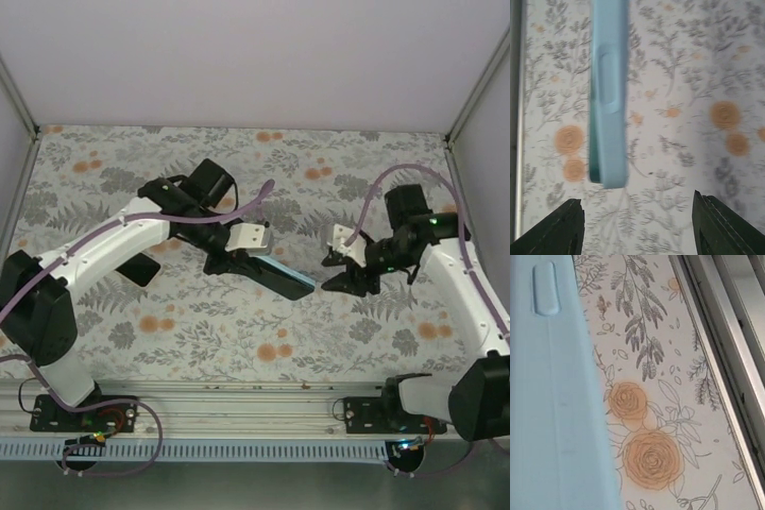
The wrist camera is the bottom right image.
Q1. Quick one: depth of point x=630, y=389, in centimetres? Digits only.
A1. 31.1

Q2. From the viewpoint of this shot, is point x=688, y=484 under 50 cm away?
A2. yes

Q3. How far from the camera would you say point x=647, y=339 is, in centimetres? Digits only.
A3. 32.7

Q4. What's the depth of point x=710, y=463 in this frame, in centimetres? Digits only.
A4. 31.1

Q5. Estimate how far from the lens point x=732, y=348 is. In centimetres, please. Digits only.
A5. 34.4

